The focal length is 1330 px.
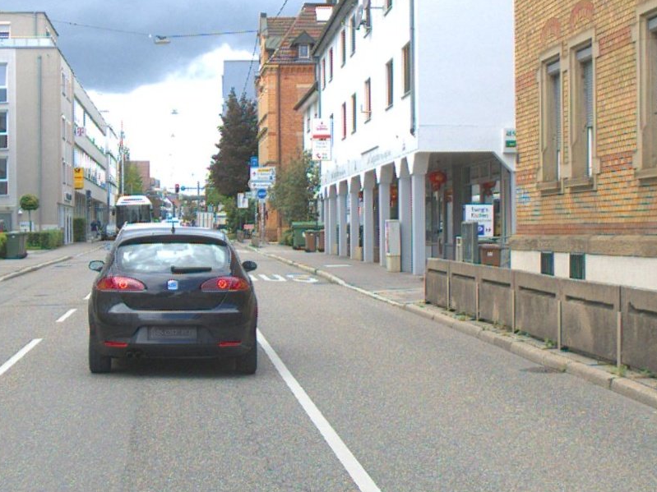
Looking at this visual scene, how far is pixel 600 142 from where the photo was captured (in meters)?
19.9

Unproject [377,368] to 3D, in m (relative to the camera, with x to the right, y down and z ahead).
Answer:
(0.52, 1.25, 14.35)

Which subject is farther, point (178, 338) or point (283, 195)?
point (283, 195)

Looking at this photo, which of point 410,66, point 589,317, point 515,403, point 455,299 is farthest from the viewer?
point 410,66

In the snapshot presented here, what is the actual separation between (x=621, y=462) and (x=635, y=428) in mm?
1568

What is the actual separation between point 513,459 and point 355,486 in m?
1.60

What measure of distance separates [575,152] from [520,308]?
4.27m

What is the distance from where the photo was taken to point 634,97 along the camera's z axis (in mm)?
18407

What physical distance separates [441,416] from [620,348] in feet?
11.9

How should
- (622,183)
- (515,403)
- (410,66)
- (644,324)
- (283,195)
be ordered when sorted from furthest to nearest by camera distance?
1. (283,195)
2. (410,66)
3. (622,183)
4. (644,324)
5. (515,403)

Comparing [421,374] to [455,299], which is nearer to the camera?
[421,374]

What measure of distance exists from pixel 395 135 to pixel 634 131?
2079 cm

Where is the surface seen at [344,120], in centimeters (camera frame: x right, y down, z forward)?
(62, -482, 5361)

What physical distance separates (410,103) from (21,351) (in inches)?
849

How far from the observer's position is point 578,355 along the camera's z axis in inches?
590

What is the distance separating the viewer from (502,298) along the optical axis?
18794 mm

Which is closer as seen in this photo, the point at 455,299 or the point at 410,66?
the point at 455,299

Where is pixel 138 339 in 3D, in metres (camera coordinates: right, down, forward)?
(-1.82, 0.86, 12.61)

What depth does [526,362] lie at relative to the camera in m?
15.4

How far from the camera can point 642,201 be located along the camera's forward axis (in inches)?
715

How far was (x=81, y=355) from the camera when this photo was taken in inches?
604

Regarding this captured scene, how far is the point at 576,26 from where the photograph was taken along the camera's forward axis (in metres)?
20.9

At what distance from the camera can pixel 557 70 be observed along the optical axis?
22262mm
